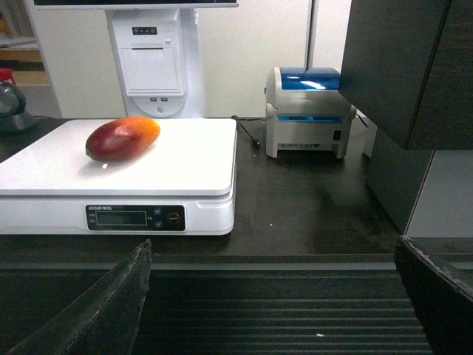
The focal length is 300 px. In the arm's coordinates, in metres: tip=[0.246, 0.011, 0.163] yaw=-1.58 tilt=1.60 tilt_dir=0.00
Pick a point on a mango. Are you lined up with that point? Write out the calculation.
Mango: at (122, 138)
Going straight down, the gripper lands: below the picture
Error right in the picture ≈ -0.184 m
Error up in the picture ≈ 0.316 m
Picture right, in the arm's axes = (cos(yaw), sin(yaw)) = (cos(-1.58), sin(-1.58)) = (-0.009, -1.000)
Picture up, in the arm's axes = (-sin(yaw), cos(yaw)) = (1.000, -0.009)
Move = error right * picture right + error up * picture up = -0.184 * (-0.009, -1.000) + 0.316 * (1.000, -0.009) = (0.318, 0.181) m
New position = tip + move = (0.246, 0.011) + (0.318, 0.181) = (0.564, 0.192) m
Distance to move = sqrt(0.318^2 + 0.181^2) = 0.366 m
Lined up (within 0.02 m)? 0.366 >= 0.02, so no
